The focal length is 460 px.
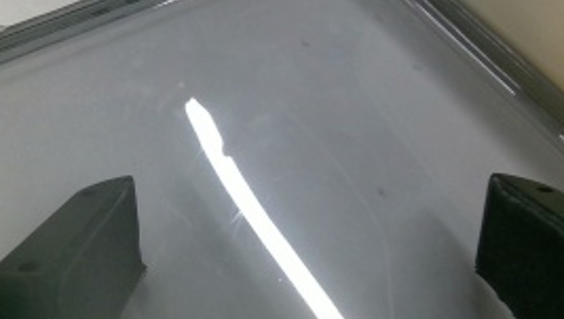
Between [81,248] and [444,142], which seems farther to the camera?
[444,142]

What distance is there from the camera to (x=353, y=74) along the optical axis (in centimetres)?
13.6

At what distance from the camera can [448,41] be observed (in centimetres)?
14.4

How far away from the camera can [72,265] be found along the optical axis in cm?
5.8

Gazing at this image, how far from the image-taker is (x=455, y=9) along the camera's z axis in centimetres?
14.7

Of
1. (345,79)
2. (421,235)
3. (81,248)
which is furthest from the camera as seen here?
(345,79)

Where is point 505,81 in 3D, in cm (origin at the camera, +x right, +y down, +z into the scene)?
(6.5, -2.3, 13.6)

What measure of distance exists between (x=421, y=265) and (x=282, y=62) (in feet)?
0.230

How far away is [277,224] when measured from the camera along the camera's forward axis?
11.1cm

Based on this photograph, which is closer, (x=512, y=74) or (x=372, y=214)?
(x=372, y=214)

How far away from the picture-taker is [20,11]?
0.147 metres

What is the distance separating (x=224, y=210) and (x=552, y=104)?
9.6 centimetres

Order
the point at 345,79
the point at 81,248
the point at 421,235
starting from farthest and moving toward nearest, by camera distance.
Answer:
the point at 345,79 → the point at 421,235 → the point at 81,248

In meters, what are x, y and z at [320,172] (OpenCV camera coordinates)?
(0.010, 0.003, 0.119)

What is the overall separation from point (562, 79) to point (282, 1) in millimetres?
86

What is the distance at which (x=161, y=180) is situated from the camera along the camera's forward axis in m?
0.116

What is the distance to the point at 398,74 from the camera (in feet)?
0.449

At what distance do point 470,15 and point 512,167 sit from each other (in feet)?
0.172

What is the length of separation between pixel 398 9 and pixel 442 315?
0.317ft

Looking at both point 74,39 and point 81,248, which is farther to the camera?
point 74,39

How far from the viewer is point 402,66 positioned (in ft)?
0.455

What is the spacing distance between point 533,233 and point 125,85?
0.108 metres

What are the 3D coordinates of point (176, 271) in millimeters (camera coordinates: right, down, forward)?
(-24, 26, 104)
